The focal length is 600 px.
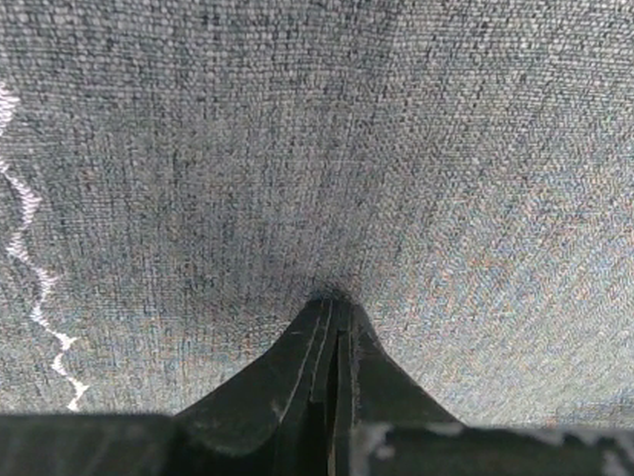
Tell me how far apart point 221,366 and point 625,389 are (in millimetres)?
171

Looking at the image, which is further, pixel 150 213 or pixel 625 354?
pixel 625 354

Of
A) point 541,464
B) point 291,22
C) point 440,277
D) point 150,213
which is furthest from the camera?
point 440,277

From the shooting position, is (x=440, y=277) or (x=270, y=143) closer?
(x=270, y=143)

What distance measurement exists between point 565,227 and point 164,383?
10.9 centimetres

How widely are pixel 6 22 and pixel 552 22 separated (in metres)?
0.079

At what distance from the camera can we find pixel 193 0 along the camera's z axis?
0.081m

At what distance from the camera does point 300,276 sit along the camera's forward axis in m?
0.133

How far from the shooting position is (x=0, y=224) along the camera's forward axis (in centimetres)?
10.6

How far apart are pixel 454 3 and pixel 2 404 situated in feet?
0.461

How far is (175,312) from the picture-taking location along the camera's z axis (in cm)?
13.6

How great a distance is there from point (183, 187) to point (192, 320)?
0.043m

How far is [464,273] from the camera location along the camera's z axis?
0.473 feet

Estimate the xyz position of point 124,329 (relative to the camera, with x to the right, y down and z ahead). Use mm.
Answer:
(-43, 21, 137)

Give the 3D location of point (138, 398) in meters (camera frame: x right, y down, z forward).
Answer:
(-0.048, 0.043, 0.164)

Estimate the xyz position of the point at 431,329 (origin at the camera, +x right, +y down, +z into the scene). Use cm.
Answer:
(3.2, 2.5, 16.4)

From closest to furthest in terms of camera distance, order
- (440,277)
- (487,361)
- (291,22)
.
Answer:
(291,22)
(440,277)
(487,361)

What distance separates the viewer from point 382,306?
0.490 feet

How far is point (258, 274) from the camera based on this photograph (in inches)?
5.12

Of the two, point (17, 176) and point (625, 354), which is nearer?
point (17, 176)

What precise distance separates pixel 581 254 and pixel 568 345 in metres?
0.054

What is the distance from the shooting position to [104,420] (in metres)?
0.035

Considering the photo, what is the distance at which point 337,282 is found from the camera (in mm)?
138
